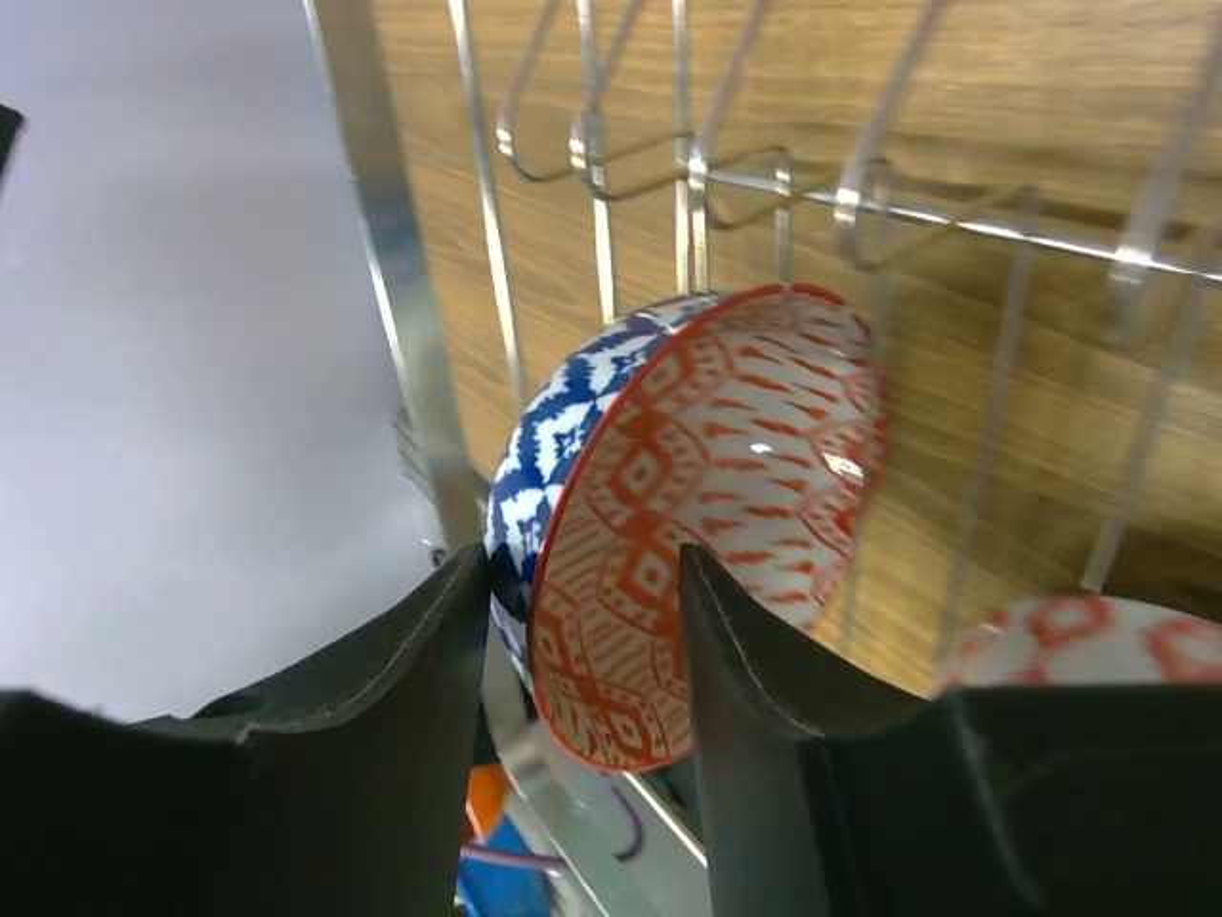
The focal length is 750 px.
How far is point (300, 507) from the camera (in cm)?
66.7
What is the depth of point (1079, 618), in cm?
14.8
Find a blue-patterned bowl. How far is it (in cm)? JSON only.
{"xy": [558, 421], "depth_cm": 14.2}
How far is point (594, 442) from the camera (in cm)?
13.6
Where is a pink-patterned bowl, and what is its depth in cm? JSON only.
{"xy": [736, 447], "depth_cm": 16.0}
